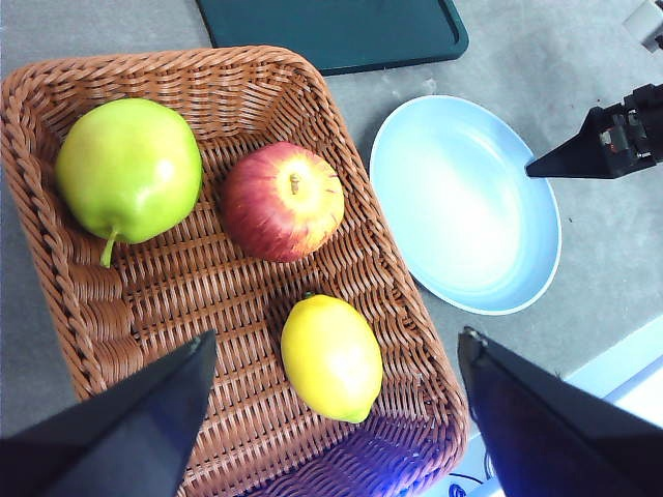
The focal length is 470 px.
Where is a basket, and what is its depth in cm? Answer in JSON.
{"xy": [223, 269], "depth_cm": 31.0}
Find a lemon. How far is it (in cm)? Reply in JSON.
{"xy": [329, 357], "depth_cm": 26.7}
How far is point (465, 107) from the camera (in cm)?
44.7
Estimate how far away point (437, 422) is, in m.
0.297
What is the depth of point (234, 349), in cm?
29.9
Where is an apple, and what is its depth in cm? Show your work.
Pixel: (282, 202)
Edge pixels: (228, 232), (335, 173)
Size in the image = √((335 - 228)² + (232 - 173)²) = 122 px
Physical size ≈ 7.4 cm
Depth = focal length · physical size / size in the image = 470 · 7.4 / 122 = 28.5 cm
